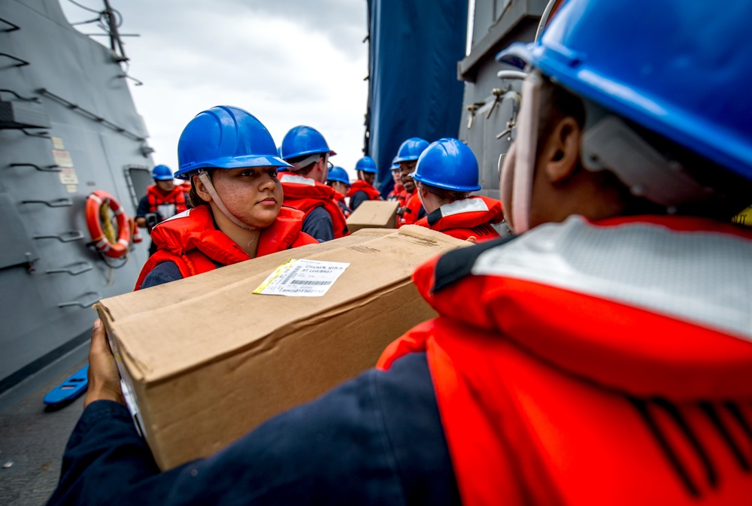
<question>Who is nearer to the camera, the cardboard box near column 259, row 337 or the blue hard hat near column 225, row 141?</question>
<answer>the cardboard box</answer>
<question>Range to the chin strap near column 524, row 153? Use inches.</question>
<answer>21.2 inches</answer>
<question>How long would a straight line from the blue hard hat near column 225, row 141 to the chin strap near column 524, row 153 be? Use inches.</question>
<answer>32.3 inches</answer>
